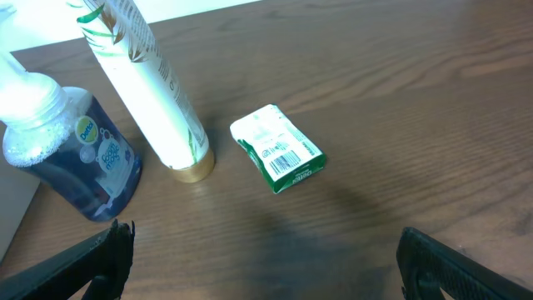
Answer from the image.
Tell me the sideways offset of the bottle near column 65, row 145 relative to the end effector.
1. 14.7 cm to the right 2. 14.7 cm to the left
2.
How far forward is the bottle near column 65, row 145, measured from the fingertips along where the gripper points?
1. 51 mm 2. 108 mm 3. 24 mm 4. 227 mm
2.
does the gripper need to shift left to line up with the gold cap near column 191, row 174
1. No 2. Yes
2.
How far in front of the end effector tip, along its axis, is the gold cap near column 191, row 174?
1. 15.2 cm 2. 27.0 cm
1.
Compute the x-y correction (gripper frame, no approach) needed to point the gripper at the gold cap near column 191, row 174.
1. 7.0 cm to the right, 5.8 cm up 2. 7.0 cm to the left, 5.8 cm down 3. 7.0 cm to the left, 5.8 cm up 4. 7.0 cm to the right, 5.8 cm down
2.
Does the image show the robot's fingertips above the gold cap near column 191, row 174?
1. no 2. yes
1.
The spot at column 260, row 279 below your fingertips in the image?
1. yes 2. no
1.
